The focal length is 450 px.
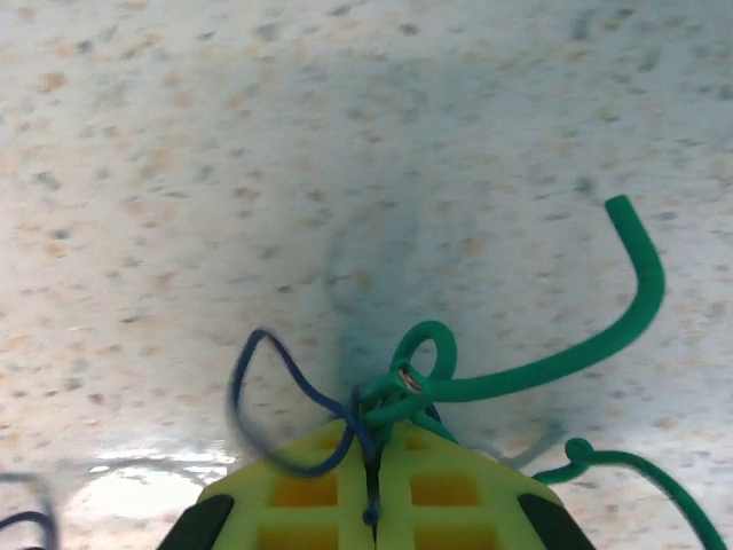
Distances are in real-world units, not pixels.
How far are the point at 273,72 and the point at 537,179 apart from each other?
0.058 m

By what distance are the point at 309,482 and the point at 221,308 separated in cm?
4.1

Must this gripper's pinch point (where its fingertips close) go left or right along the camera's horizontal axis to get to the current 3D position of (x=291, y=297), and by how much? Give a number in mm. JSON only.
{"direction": "left", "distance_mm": 18}

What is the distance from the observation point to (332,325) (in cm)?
9.6

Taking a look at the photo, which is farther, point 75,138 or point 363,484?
point 75,138

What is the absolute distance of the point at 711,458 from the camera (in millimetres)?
105

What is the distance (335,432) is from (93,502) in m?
0.060

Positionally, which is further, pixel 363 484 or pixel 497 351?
pixel 497 351

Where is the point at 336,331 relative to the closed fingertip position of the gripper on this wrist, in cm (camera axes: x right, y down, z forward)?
(-0.8, -2.3, 0.3)

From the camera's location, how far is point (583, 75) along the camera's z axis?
0.091 m

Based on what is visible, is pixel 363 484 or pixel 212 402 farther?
pixel 212 402

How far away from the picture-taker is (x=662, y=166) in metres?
0.094

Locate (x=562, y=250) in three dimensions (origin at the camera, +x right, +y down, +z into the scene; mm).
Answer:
(42, -6, 96)

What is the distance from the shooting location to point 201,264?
92 mm

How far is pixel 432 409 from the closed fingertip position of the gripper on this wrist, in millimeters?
15

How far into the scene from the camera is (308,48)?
0.287 feet

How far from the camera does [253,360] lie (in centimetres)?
9.6

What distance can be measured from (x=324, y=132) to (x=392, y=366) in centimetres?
5.0

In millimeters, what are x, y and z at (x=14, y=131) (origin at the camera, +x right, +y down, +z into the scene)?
(-69, -29, 87)

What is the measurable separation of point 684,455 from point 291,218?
0.106m

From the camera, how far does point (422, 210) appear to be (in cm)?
9.3

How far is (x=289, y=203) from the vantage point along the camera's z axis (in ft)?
0.301

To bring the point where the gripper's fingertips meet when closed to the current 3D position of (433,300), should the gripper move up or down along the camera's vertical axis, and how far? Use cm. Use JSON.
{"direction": "up", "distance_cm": 3.0}

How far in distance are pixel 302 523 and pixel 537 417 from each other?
0.064 metres

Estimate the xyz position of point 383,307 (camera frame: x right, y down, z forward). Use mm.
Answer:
(3, 6, 96)
